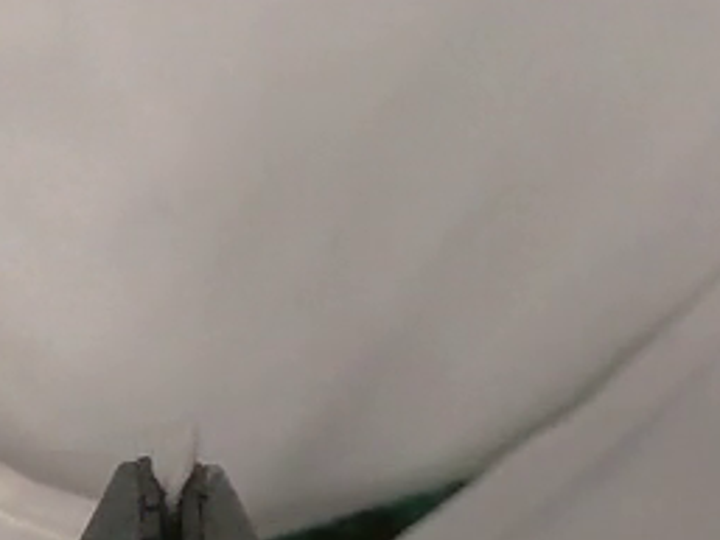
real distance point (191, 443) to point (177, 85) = 3 inches
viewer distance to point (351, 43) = 9 inches
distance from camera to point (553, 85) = 9 inches
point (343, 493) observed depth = 8 inches
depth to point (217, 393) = 8 inches
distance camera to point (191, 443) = 8 inches
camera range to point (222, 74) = 9 inches
